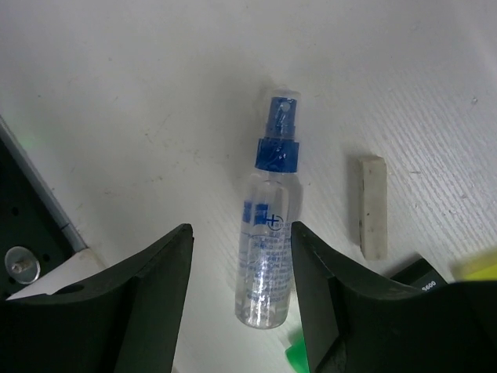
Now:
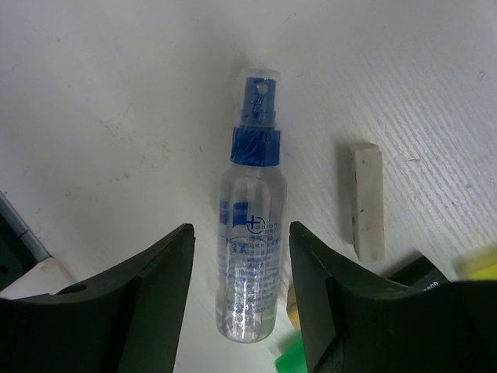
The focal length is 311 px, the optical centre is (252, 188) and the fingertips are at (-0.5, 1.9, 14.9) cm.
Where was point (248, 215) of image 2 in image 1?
[268, 214]
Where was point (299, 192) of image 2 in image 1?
[312, 196]
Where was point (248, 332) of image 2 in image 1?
[263, 319]
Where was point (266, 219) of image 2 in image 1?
[284, 218]
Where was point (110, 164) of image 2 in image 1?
[146, 167]
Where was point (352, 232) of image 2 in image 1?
[359, 233]
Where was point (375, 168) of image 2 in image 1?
[380, 177]
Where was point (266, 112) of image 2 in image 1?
[287, 126]
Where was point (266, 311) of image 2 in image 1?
[280, 301]
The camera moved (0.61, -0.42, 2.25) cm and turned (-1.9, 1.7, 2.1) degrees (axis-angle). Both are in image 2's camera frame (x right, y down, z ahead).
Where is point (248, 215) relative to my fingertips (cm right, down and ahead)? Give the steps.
Match in image 1: (268, 214)
Lens distortion: small
Without the rotation = (268, 214) rotated by (1.9, -1.7, -2.1) degrees = (259, 203)
Disparity in y = 203 − 215 = -12 px
Pixels from centre = 203 − 188 = 15 px
Depth = (focal length × move down − pixels from centre × move ahead) ÷ disparity = (311 × (-0.42) − 15 × 2.25) ÷ (-12) = (-130.62 − 33.75) ÷ (-12) = -164.37 ÷ (-12) = 13.7 cm
Right of the camera = (x − centre x) × depth ÷ focal length = (248 − 252) × 13.7 ÷ 311 = -0.2 cm
Down from the camera = (y − centre y) × depth ÷ focal length = (215 − 188) × 13.7 ÷ 311 = 1.2 cm
Offset = (right, down, depth) − fingertips = (-0.2, 1.2, 13.7) − (-0.5, 1.9, 14.9) = (0.3, -0.7, -1.2) cm
Would closing now pinch that exact spot? maybe
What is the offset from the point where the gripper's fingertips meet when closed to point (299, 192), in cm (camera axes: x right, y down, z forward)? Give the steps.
Match in image 1: (312, 196)
Lens distortion: small
Without the rotation = (312, 196) rotated by (1.9, -1.7, -2.1) degrees = (303, 184)
Disparity in y = 184 − 192 = -8 px, too small to triangulate
Estimated depth ≈ 16.1 cm
Right of the camera = (x − centre x) × depth ÷ focal length = (299 − 252) × 16.1 ÷ 311 = 2.4 cm
Down from the camera = (y − centre y) × depth ÷ focal length = (192 − 188) × 16.1 ÷ 311 = 0.2 cm
Offset = (right, down, depth) − fingertips = (2.4, 0.2, 16.1) − (-0.5, 1.9, 14.9) = (2.9, -1.7, 1.2) cm
Would closing now pinch that exact spot? no
